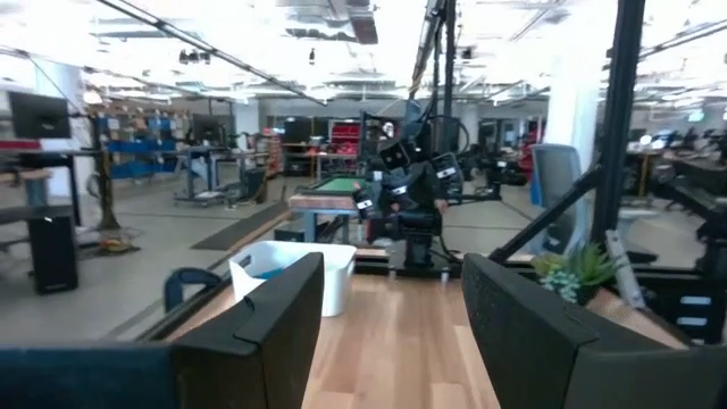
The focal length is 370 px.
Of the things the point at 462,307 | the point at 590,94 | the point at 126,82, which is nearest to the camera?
the point at 462,307

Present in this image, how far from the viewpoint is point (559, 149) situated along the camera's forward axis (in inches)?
78.76

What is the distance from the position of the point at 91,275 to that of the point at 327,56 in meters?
3.768

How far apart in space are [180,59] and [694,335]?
579.0cm

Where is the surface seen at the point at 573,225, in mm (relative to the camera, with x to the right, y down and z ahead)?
(1146, 97, 2021)

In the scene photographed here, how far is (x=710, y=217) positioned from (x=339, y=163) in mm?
4693

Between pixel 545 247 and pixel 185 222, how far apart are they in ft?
14.627

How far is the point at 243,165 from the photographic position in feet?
16.893

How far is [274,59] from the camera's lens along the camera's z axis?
16.681 feet

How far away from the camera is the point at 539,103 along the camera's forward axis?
4.915 m

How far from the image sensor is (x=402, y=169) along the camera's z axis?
24.45 inches

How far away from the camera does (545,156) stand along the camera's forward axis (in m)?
2.164

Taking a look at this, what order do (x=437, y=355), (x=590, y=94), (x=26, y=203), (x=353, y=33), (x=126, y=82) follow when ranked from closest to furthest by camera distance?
1. (x=437, y=355)
2. (x=26, y=203)
3. (x=590, y=94)
4. (x=353, y=33)
5. (x=126, y=82)

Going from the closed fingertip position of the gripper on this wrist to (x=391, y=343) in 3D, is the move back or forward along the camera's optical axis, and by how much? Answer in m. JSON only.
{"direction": "forward", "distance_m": 0.405}

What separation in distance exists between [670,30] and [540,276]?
5333mm

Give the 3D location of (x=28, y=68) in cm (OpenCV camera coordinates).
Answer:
(-397.5, -164.3, 430.0)

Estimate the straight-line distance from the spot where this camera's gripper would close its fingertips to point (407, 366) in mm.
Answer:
397

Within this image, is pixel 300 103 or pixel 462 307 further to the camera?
pixel 300 103

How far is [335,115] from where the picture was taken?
17.443 ft

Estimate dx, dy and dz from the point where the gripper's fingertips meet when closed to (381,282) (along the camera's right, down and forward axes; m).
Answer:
(0.020, 0.130, 0.628)

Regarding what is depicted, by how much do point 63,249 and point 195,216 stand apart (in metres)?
2.254

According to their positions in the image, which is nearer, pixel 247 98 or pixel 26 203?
pixel 26 203

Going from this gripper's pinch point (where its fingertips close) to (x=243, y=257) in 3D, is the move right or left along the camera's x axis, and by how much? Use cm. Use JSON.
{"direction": "left", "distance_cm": 22.9}

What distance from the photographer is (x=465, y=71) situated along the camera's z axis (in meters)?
4.846

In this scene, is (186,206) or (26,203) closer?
(26,203)

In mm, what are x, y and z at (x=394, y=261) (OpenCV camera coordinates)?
(63, 117, 804)

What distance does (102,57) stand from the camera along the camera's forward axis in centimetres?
486.5
